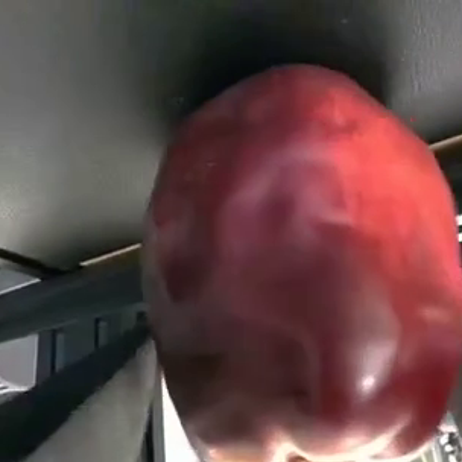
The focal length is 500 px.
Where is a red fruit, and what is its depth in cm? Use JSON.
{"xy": [303, 271], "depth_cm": 8.0}
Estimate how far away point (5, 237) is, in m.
0.15
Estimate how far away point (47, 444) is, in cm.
6.1
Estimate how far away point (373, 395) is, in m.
0.08
